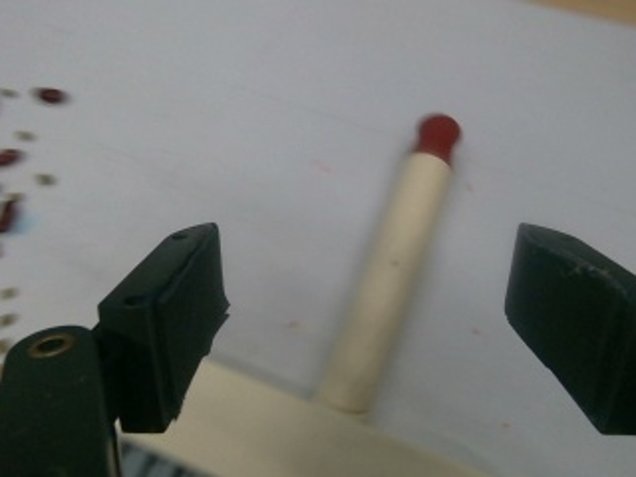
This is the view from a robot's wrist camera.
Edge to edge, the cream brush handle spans 2.2 centimetres.
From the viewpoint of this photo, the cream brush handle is 18.5 centimetres away.
